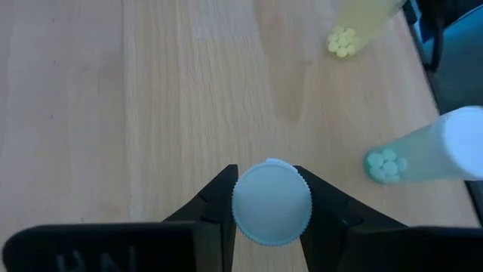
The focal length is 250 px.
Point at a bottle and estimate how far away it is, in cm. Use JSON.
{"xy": [272, 203], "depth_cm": 7.9}
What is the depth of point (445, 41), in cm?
21.0
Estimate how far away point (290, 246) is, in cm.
13.4
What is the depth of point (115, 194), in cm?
18.2
